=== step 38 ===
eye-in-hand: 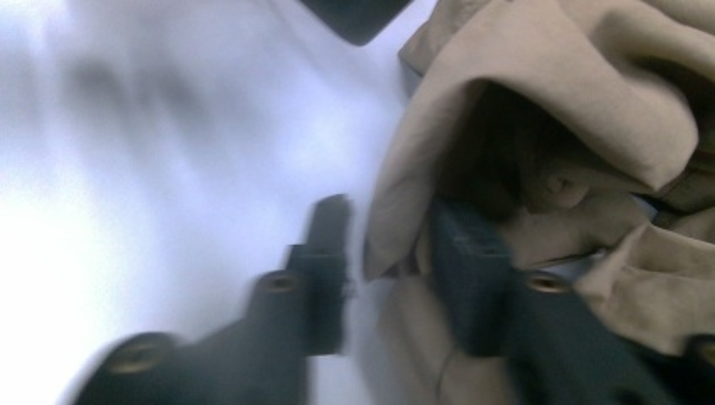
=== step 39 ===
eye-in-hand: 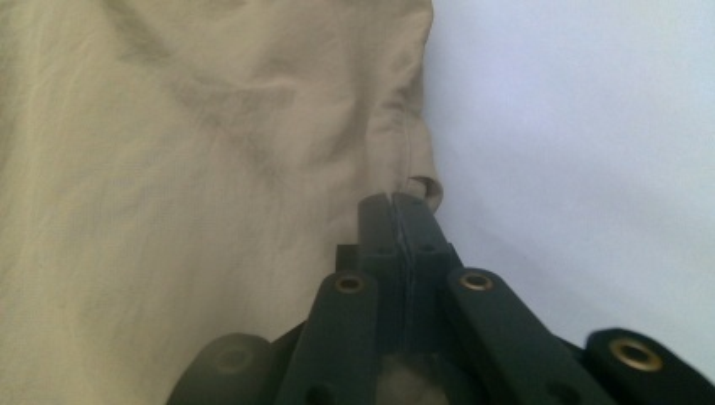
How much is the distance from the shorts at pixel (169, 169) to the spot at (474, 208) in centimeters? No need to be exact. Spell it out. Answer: twelve centimetres
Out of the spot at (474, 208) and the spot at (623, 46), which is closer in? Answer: the spot at (474, 208)
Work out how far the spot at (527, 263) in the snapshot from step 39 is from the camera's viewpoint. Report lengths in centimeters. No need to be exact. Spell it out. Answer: thirteen centimetres
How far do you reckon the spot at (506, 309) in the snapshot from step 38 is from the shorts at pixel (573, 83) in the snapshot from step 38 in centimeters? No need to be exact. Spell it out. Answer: five centimetres
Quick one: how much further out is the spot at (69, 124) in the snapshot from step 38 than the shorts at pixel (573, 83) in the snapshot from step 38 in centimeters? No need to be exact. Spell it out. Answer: eight centimetres
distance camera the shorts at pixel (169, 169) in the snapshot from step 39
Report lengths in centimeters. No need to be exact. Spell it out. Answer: thirteen centimetres
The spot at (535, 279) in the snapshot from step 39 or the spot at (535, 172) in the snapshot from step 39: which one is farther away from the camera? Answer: the spot at (535, 172) in the snapshot from step 39
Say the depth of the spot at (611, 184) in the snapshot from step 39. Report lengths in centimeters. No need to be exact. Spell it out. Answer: fifteen centimetres
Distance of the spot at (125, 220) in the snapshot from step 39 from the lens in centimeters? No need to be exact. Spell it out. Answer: twelve centimetres
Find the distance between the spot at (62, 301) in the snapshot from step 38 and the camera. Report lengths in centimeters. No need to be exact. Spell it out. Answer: twelve centimetres
